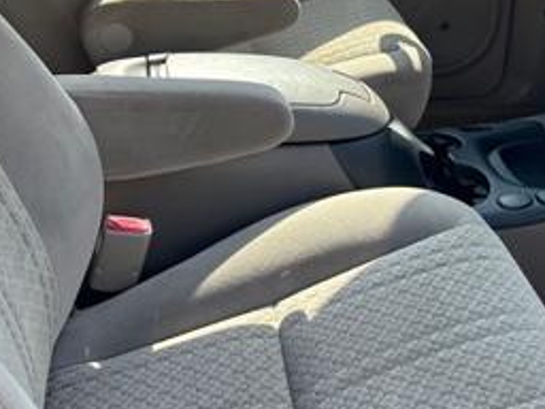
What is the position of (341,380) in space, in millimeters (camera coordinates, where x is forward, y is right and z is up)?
(1159, 69, -172)

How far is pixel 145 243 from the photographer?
4.75 ft

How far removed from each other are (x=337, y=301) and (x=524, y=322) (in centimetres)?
21

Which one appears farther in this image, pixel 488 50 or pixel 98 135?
pixel 488 50

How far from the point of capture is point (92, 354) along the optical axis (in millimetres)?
1289

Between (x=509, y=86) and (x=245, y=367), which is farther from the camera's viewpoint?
(x=509, y=86)

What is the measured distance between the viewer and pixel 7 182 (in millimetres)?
1175

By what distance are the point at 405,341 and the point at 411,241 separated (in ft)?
0.61

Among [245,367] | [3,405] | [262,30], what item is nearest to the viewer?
[3,405]

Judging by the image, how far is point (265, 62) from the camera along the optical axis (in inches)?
71.4

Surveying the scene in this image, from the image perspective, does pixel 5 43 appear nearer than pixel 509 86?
Yes

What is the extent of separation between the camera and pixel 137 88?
1.45 meters

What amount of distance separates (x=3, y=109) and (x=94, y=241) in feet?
0.66

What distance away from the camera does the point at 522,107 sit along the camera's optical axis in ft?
8.43

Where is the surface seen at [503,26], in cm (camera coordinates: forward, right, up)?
(256, 52, 40)

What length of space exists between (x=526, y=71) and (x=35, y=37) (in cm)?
114

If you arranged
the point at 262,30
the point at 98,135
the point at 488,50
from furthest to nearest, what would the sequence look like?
the point at 488,50 → the point at 262,30 → the point at 98,135

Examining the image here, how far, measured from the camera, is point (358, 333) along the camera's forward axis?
1214 mm

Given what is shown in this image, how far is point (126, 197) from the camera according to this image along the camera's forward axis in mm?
1522

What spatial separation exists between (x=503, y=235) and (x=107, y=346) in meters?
0.75

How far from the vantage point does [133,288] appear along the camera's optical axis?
1.40 metres

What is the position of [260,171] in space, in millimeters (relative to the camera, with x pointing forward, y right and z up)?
(1543, -15, 44)

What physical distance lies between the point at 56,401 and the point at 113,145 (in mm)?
348
